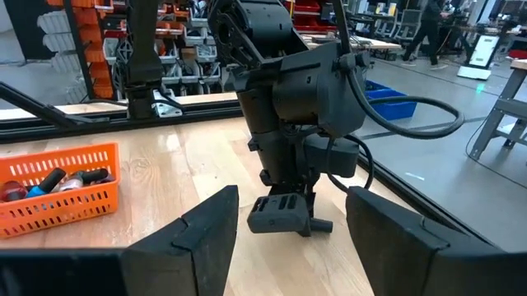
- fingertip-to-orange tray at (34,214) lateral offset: Left: 11.0 in.
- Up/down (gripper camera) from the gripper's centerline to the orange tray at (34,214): Down.
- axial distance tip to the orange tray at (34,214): 6.4 in.
